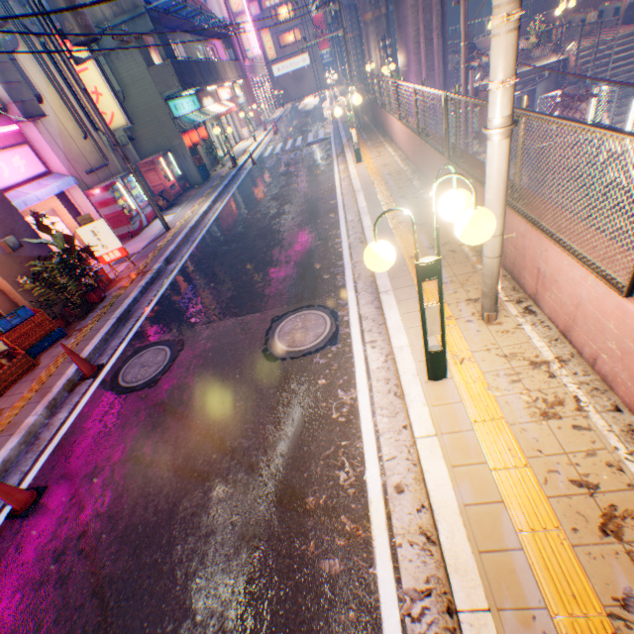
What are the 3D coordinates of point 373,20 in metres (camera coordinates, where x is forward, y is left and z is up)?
(23.34, -4.19, 21.85)

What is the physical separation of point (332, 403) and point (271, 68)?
63.6 meters

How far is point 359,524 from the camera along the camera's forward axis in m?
3.10

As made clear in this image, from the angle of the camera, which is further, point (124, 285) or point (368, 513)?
point (124, 285)

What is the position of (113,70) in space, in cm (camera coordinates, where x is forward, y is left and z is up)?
(1516, 974, 1178)

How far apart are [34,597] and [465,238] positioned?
565cm

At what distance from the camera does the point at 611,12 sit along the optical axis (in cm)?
1827

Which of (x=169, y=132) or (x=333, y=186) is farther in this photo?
(x=169, y=132)

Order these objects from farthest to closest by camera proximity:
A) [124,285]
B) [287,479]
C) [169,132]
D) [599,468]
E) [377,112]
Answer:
1. [169,132]
2. [377,112]
3. [124,285]
4. [287,479]
5. [599,468]

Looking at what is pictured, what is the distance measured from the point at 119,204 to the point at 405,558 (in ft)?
47.7

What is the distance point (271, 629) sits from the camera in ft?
8.82

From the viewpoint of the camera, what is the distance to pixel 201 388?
525cm

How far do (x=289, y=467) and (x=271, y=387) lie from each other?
4.34 feet

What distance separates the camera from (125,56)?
14.8 m

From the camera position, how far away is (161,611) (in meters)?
3.01

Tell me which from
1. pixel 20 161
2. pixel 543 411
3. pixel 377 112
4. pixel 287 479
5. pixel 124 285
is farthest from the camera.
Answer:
pixel 377 112

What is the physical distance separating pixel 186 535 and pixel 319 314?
374cm

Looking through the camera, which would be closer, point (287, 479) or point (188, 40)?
point (287, 479)

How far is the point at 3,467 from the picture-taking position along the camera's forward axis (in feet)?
16.2

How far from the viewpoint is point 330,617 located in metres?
2.64

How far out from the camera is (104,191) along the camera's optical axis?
39.9ft

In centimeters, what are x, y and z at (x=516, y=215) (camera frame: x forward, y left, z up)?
(411, -259, 132)

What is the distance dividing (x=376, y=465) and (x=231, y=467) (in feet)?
5.98
